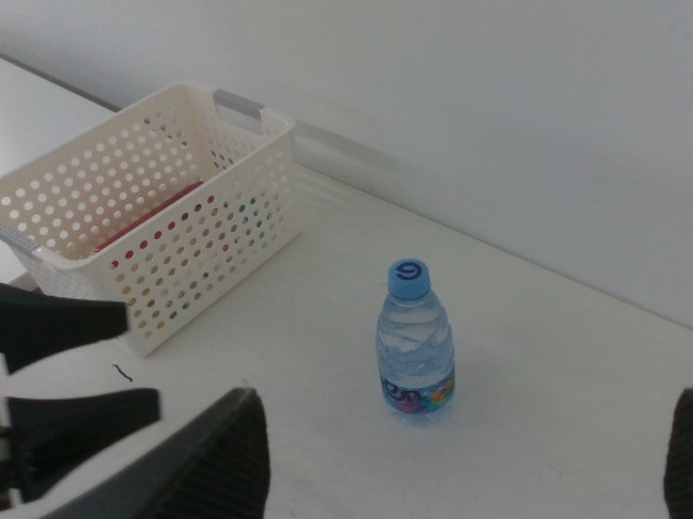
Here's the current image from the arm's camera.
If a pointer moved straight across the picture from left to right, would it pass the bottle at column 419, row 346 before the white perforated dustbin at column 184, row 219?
no
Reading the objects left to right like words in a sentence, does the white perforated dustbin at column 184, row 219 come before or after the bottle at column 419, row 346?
before
